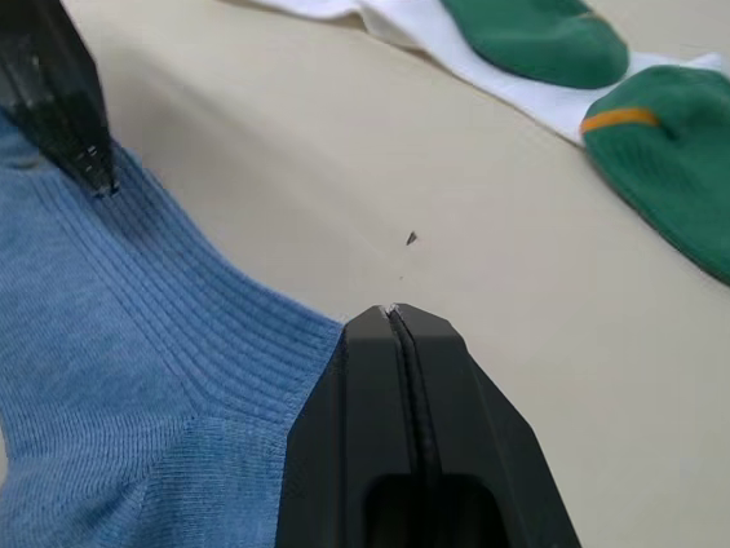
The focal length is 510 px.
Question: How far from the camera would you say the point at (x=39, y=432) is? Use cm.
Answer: 13 cm.

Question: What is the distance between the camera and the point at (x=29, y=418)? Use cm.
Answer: 13 cm.

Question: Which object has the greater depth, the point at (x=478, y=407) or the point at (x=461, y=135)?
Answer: The point at (x=461, y=135).

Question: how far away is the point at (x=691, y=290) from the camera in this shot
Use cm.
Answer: 17 cm.

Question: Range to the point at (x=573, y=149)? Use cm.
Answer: 22 cm.

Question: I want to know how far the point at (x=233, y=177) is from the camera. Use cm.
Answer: 20 cm.

